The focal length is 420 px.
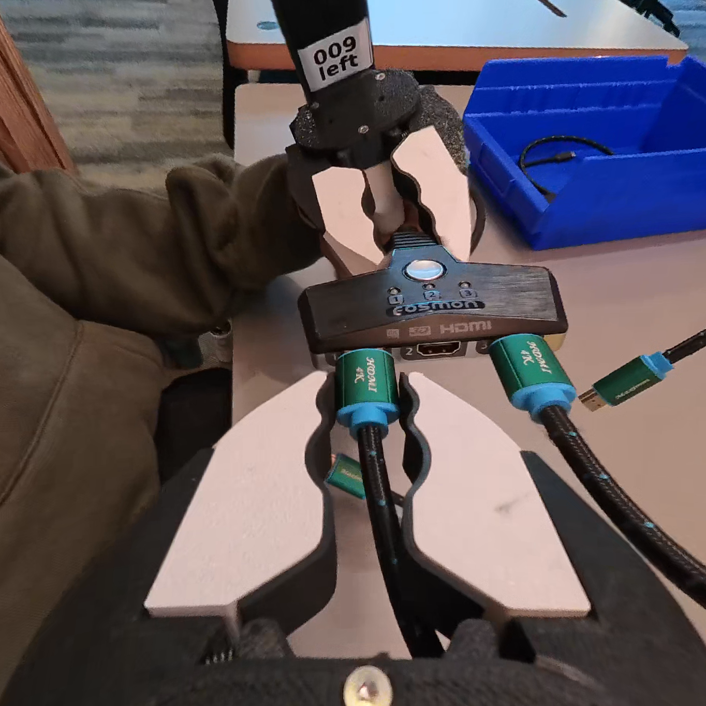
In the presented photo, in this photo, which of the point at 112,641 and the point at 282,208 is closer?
the point at 112,641

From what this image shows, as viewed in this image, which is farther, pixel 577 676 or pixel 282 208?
pixel 282 208

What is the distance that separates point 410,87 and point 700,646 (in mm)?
268

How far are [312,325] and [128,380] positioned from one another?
203mm

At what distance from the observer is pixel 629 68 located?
54.4 cm

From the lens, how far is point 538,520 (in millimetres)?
73

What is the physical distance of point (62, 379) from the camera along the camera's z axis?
0.25 m

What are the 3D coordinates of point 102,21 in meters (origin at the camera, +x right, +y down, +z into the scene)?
(-1.570, -2.044, 2.980)

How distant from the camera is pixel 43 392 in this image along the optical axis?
0.23 m

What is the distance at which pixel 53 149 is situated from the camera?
2.568 ft

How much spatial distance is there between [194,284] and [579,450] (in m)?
0.32

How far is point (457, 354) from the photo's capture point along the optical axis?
0.494 ft

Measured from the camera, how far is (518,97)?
53.3 cm

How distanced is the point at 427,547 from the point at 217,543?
0.120 ft

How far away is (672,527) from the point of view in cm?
26.6

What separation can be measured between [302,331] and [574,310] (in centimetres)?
26.1

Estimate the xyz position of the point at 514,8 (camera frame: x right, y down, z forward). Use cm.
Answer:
(29.9, -62.3, 84.6)

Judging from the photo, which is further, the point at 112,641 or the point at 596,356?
the point at 596,356

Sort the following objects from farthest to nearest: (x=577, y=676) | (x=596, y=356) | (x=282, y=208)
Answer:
(x=596, y=356), (x=282, y=208), (x=577, y=676)

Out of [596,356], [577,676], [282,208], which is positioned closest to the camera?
[577,676]

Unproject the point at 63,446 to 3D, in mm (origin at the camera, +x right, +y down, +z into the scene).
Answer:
(-153, 51, 221)

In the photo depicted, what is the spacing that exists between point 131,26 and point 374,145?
3.58 meters

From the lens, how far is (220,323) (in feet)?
1.25
